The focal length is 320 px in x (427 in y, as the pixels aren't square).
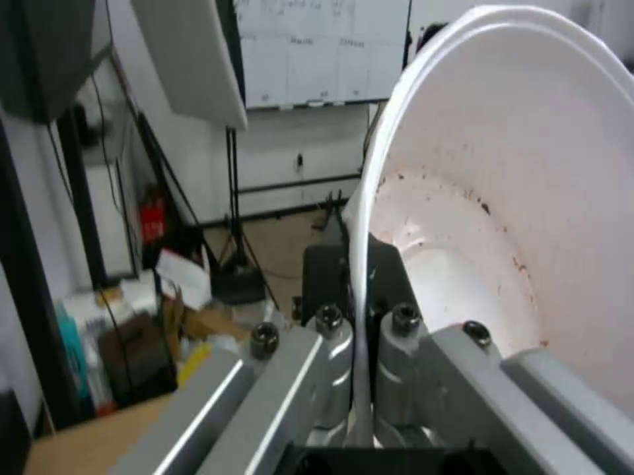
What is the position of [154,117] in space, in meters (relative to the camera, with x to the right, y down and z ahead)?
(-1.222, -0.690, 2.390)

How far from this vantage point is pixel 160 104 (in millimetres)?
2375

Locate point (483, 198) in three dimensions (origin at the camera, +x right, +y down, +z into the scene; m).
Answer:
(0.115, -0.021, 0.221)

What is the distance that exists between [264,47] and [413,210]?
2.542m

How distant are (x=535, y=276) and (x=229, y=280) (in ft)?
6.870

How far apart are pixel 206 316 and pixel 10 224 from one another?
1309 millimetres

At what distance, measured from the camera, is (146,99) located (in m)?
2.328

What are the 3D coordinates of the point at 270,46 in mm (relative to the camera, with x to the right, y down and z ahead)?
(-365, -1126, 2474)

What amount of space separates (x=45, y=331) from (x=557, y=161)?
0.796 meters

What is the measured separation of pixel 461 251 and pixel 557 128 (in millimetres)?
77

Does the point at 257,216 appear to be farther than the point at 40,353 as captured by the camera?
Yes

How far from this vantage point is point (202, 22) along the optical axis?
1.192 metres

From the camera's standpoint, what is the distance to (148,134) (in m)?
2.358

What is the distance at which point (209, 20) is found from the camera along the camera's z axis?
1169 mm

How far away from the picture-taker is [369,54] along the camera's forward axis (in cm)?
287.2

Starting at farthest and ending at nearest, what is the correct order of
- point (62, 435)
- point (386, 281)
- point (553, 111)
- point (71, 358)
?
1. point (71, 358)
2. point (62, 435)
3. point (553, 111)
4. point (386, 281)

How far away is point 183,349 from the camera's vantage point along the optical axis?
1.654 metres

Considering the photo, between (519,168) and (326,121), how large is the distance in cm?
291.0

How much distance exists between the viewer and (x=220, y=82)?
4.438 feet

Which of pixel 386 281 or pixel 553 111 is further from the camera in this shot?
pixel 553 111

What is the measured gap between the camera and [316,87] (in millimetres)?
2715

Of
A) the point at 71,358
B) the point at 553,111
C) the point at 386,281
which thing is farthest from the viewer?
the point at 71,358

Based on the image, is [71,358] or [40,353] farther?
[71,358]
